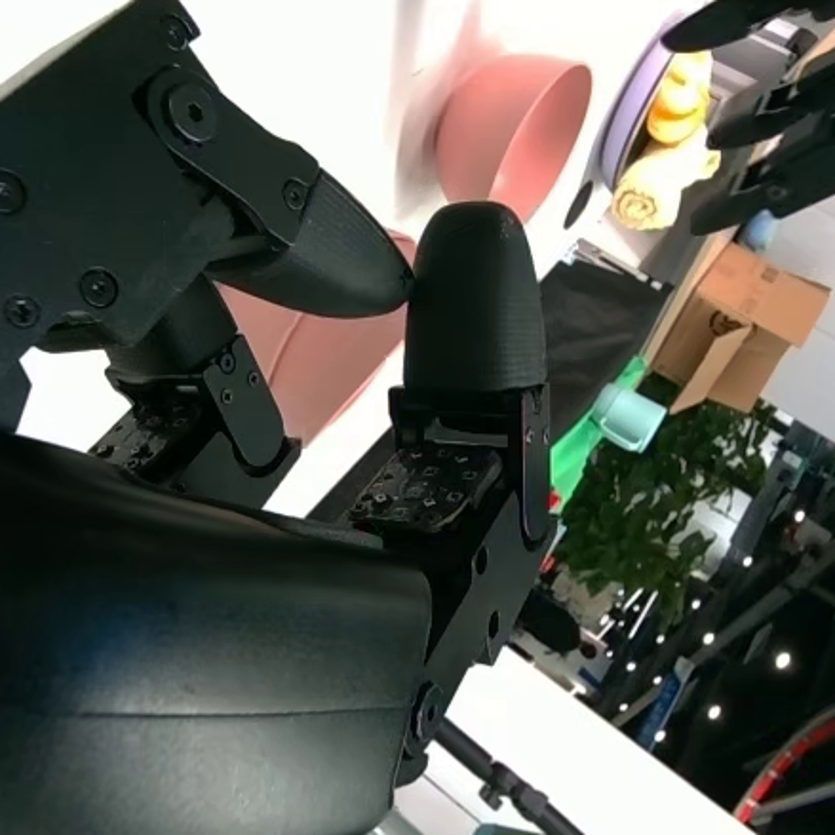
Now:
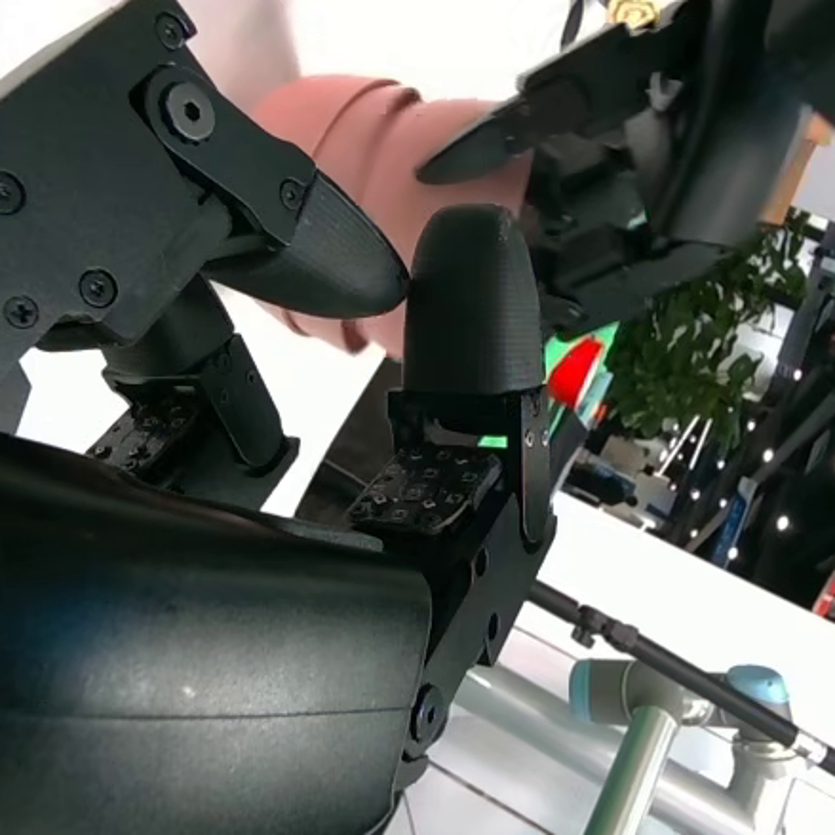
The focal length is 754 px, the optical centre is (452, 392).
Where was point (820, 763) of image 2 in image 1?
out of view
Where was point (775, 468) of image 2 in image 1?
[713, 653]
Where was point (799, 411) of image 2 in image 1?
[745, 599]
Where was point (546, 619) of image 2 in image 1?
[457, 770]
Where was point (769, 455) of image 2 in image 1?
[709, 638]
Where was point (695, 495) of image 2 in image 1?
[630, 667]
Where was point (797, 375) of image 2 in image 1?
[747, 562]
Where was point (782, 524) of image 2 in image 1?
[714, 713]
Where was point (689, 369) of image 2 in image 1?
[642, 537]
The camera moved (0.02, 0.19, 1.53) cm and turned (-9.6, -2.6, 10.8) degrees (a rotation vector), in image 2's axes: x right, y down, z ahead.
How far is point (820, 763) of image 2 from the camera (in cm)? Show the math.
Match in image 1: out of view, so can't triangulate
Estimated depth ≈ 75.3 cm
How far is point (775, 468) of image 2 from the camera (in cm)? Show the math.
Match in image 1: (713, 653)
Lens distortion: small
Corrected for the turn = (713, 653) rotated by (9.6, 2.6, -10.8) degrees = (773, 467)
Disparity in x = 773 − 775 = -2 px, too small to triangulate
Estimated depth ≈ 507.8 cm
